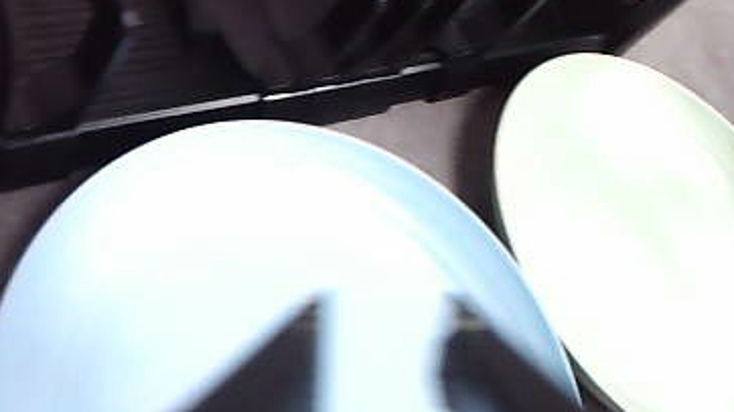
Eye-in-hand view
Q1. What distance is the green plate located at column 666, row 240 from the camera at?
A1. 17.5 inches

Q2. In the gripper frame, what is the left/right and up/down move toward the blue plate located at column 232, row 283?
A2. left 2.1 inches, down 3.4 inches

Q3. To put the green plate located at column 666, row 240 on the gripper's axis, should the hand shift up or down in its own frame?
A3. down

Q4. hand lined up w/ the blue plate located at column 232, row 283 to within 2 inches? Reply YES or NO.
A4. NO

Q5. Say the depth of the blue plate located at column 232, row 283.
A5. 12.6 inches

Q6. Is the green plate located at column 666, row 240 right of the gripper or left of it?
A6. right

